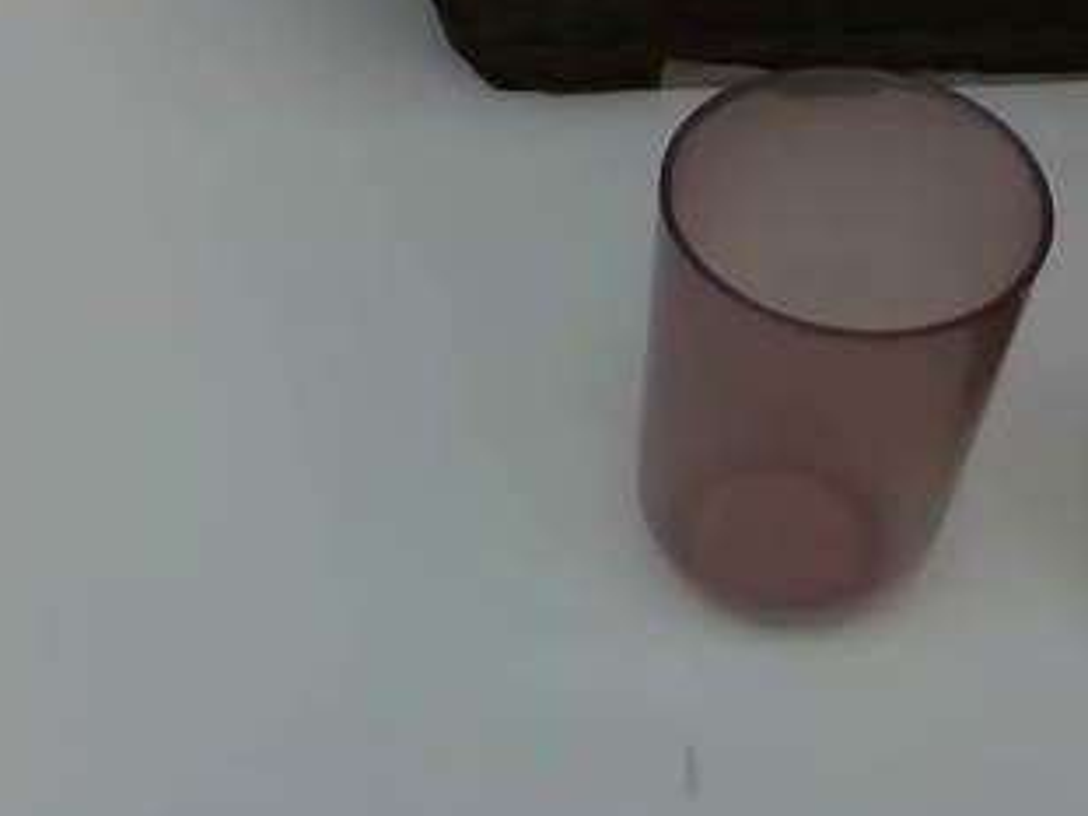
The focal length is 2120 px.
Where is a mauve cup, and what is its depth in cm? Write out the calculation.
Position in the image: (855, 232)
Endpoints: (824, 611), (867, 74)
Apparent span = √((867 − 824)² + (611 − 74)²) = 539 px
True span ≈ 10.6 cm
Depth = focal length × true span / apparent span = 2120 × 10.6 / 539 = 41.7 cm
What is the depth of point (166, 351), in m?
0.481
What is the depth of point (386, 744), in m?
0.420
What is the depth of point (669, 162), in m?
0.378
